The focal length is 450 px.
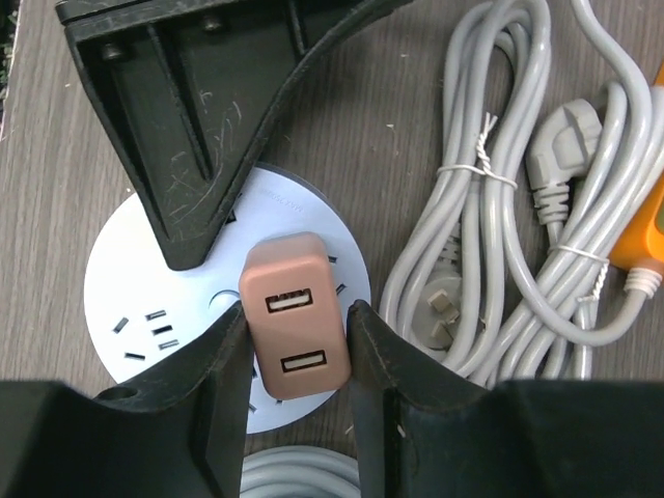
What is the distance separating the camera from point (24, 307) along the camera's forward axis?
189 mm

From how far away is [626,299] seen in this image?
0.217 metres

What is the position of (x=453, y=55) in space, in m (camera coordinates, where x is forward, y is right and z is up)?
(0.201, 0.054, 0.085)

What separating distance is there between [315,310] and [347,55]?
0.465 feet

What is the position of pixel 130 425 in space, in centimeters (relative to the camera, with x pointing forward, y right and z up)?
(4.5, -2.1, -1.8)

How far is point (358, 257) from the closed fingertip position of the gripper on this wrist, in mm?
33

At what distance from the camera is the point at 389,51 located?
0.709 feet

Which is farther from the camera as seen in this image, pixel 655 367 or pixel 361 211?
pixel 655 367

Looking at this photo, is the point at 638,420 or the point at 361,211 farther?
the point at 361,211

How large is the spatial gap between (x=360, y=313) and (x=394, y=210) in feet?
0.326

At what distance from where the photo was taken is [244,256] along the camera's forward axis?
0.528 feet

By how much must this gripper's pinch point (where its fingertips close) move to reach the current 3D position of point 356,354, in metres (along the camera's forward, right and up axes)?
(-0.031, 0.017, -0.008)

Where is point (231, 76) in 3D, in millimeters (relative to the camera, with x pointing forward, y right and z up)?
(133, -30, 52)

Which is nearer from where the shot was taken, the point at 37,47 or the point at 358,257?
the point at 358,257

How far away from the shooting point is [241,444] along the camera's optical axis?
4.54 inches

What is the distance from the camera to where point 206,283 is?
0.162m

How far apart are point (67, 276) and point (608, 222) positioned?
23.5 centimetres

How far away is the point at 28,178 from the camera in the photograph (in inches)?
7.46

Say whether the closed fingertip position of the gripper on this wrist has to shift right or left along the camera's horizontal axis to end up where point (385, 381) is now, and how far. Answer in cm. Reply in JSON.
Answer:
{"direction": "right", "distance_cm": 2.1}

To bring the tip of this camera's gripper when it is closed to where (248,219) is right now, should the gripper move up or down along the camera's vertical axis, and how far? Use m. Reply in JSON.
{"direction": "up", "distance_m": 0.030}

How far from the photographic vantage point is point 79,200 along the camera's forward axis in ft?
0.633

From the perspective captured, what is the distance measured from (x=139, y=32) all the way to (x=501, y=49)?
0.579 feet

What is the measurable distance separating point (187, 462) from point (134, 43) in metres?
0.115

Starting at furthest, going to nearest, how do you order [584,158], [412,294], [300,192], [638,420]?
1. [584,158]
2. [412,294]
3. [300,192]
4. [638,420]

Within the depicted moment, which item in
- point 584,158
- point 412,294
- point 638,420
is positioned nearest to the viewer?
point 638,420

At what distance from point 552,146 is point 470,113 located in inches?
1.91

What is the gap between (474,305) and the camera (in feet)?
0.591
